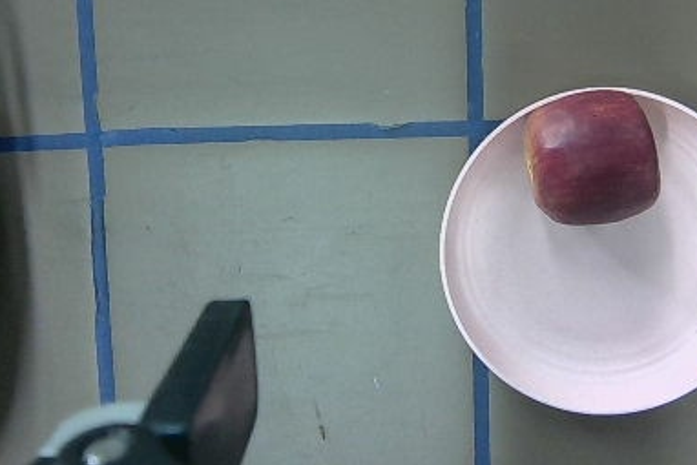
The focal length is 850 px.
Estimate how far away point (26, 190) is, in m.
0.537
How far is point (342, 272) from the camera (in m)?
0.539
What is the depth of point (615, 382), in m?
0.528
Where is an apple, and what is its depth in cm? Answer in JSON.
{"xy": [592, 161], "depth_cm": 45.2}
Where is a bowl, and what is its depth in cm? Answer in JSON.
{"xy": [608, 318], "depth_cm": 53.3}
